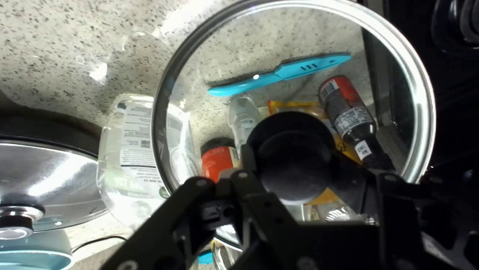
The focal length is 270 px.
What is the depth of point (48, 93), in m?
0.32
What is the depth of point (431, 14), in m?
0.28
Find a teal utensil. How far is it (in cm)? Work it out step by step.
Location: (295, 69)
Opposite edges: (209, 93), (349, 54)
Size in pixels = sqrt((349 - 209)^2 + (93 - 54)^2) = 145 px
Actual size ≈ 19.7 cm
Depth = focal length * actual size / size in pixels = 270 * 19.7 / 145 = 36.7 cm
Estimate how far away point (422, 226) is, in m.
0.12
